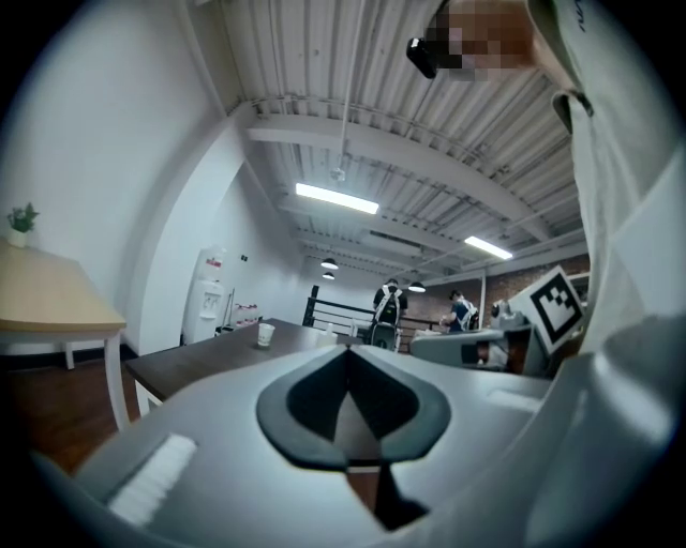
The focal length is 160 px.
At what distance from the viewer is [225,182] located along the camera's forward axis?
56.56 inches

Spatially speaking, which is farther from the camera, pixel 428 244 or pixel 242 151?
pixel 428 244

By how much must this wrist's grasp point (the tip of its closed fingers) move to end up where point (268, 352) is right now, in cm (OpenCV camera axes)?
(-33.5, 29.9, 50.3)

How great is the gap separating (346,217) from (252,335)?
10.048ft

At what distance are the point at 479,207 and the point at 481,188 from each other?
82.7cm

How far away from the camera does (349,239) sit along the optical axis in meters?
4.840

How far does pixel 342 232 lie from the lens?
15.194 ft

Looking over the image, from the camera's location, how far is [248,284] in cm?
294.7

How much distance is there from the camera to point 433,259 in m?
4.015

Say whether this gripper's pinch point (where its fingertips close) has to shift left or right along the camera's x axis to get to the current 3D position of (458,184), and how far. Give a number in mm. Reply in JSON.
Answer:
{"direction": "right", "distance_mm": 1390}

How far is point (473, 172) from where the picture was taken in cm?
161.6

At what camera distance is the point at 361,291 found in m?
5.004

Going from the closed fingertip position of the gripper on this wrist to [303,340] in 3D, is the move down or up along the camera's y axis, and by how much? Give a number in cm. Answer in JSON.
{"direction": "down", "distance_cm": 38.6}

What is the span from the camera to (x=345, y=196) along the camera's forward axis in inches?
80.77

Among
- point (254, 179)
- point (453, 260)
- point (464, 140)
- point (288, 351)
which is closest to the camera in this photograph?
point (288, 351)

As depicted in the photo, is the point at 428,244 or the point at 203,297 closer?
the point at 203,297

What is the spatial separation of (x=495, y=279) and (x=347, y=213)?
414.1 centimetres

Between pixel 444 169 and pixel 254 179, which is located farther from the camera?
pixel 254 179

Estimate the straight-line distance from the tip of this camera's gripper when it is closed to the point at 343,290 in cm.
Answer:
491.8

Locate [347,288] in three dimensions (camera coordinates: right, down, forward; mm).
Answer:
(92, 555, 5005)

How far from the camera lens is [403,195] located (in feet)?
8.495

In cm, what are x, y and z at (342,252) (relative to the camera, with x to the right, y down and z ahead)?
(-7.7, -59.2, 506.6)

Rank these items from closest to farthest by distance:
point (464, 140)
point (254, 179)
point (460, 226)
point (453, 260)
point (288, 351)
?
point (288, 351)
point (464, 140)
point (254, 179)
point (460, 226)
point (453, 260)

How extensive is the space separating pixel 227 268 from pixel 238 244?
43.1 cm

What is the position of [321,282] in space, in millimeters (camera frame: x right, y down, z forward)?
(-749, 356, 5022)

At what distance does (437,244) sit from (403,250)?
953 mm

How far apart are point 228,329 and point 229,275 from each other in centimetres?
89.9
